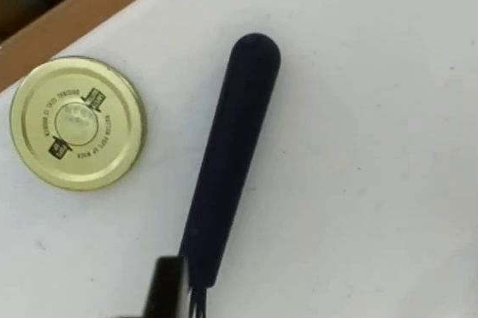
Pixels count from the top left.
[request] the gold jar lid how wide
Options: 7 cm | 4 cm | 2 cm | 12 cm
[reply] 7 cm
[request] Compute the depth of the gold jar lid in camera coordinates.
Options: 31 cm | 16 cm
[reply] 31 cm
